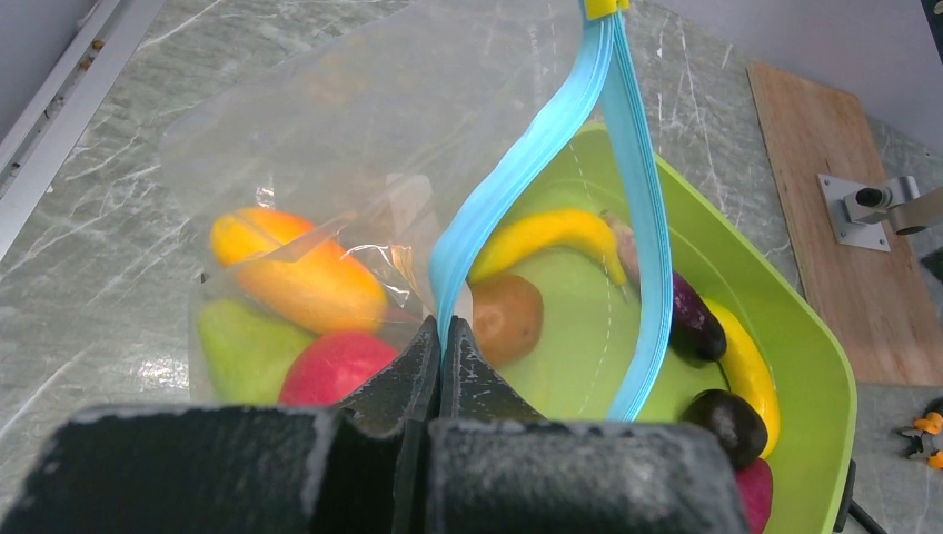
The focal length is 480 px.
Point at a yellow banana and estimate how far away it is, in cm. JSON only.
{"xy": [744, 367], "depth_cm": 44.6}
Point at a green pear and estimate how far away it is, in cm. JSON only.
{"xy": [254, 344], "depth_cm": 28.9}
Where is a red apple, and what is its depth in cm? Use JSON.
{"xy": [345, 356], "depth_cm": 23.7}
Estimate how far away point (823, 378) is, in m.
0.43
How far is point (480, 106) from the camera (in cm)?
47.7
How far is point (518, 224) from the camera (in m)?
0.41
